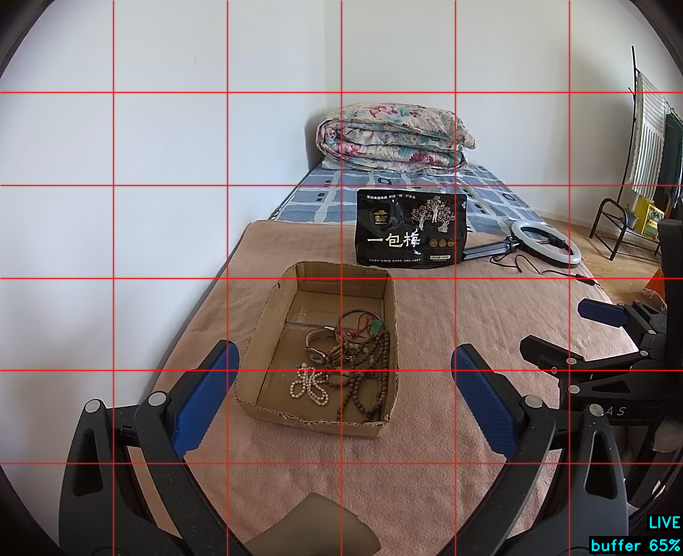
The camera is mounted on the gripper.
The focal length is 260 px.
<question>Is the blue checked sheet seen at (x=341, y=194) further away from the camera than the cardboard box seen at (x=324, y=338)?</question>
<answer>Yes</answer>
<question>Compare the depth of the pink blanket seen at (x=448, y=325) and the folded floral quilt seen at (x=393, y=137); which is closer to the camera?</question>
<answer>pink blanket</answer>
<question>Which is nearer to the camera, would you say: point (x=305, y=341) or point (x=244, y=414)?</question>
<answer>point (x=244, y=414)</answer>
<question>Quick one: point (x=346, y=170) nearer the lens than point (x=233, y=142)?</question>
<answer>No</answer>
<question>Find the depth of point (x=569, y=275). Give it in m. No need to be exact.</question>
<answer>0.50</answer>
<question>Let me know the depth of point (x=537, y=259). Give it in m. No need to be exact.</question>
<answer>0.56</answer>
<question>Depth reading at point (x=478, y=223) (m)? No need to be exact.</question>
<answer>0.74</answer>
